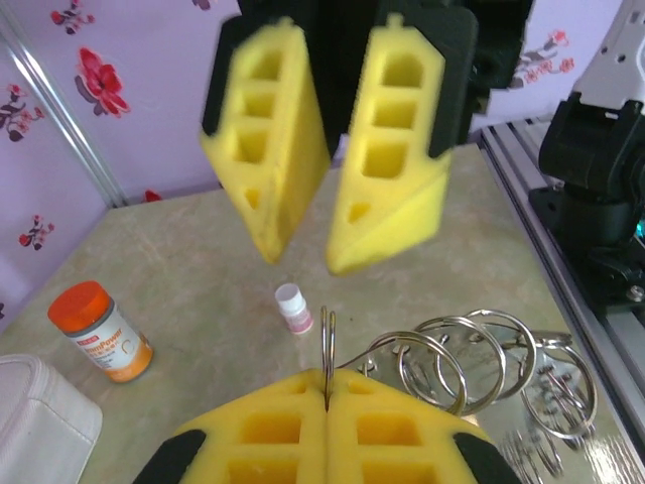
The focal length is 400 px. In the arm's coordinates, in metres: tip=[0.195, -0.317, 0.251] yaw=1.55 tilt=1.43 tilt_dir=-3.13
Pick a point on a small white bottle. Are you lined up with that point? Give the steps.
Small white bottle: at (293, 308)
Spot straight below the gripper: below the image
Error right in the image ≈ -0.090 m
Error up in the image ≈ 0.217 m
Image right, in the arm's axes = (cos(yaw), sin(yaw)) = (cos(1.55), sin(1.55)) = (0.021, 1.000)
Image up, in the arm's axes = (-sin(yaw), cos(yaw)) = (-1.000, 0.021)
Move = error right * image right + error up * image up = -0.090 * (0.021, 1.000) + 0.217 * (-1.000, 0.021) = (-0.219, -0.085) m
New position = tip + move = (0.195, -0.317) + (-0.219, -0.085) = (-0.024, -0.402) m
Length of the move = sqrt((-0.219)^2 + (-0.085)^2) = 0.235 m
Lined up (within 0.02 m)? 0.235 >= 0.02, so no
